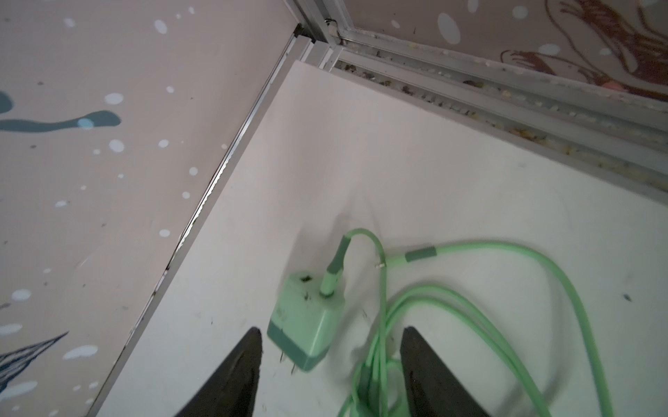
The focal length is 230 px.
Need the farther of the green plug located at (307, 321) and the point at (321, 225) from the camera. point at (321, 225)
Need the farther of the point at (156, 21) and the point at (143, 278) from the camera. point at (143, 278)
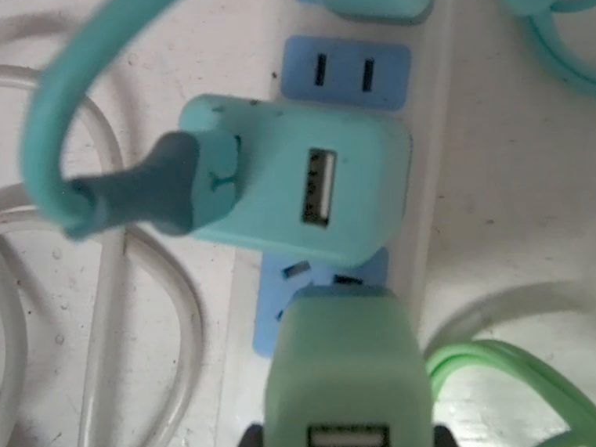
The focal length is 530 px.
Need the farther of the point at (525, 118) and the point at (99, 442) from the camera. point at (99, 442)
Need the farther of the point at (482, 427) and the point at (375, 96) from the camera. point at (482, 427)
